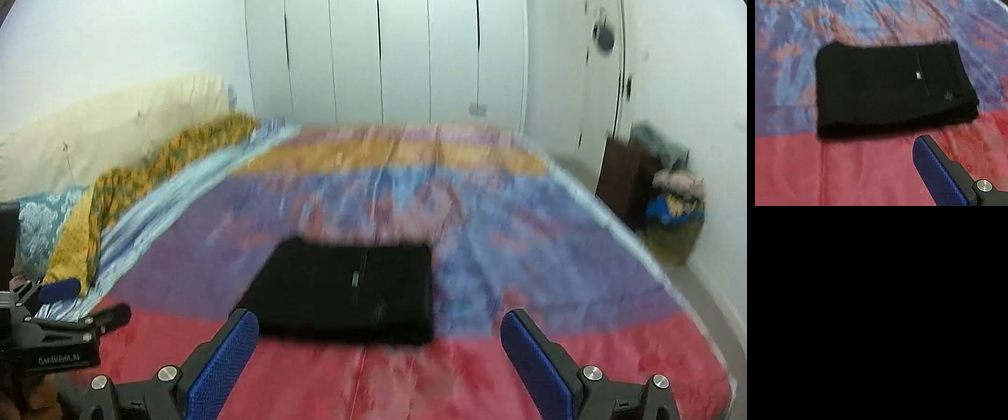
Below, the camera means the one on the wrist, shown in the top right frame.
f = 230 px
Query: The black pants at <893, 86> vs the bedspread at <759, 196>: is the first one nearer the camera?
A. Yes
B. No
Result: B
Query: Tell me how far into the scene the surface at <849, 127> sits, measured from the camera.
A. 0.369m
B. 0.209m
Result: A
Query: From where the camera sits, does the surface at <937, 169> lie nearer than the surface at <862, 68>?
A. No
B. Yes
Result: B
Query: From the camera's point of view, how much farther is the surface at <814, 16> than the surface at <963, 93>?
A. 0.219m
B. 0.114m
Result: A
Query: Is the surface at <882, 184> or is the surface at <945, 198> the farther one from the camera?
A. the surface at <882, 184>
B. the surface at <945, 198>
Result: A
